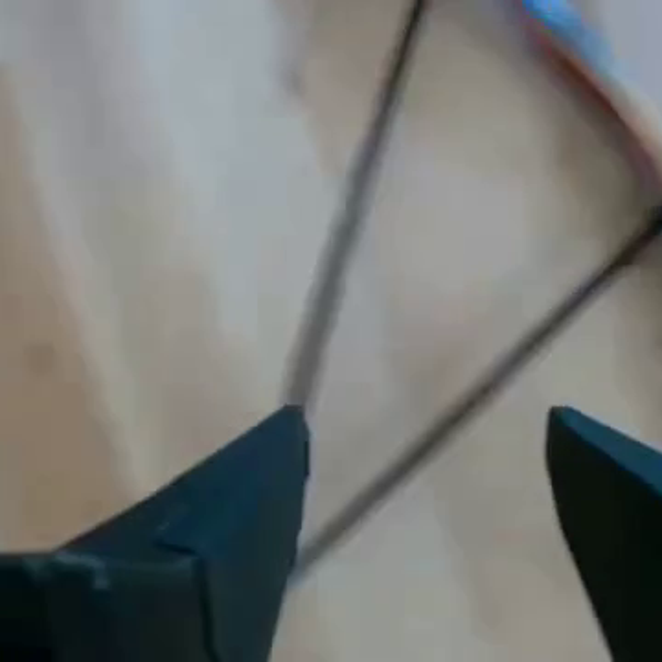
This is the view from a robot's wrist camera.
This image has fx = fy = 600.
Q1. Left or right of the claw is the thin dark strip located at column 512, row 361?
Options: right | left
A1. right

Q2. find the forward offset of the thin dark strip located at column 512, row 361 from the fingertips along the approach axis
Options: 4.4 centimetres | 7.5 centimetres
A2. 7.5 centimetres

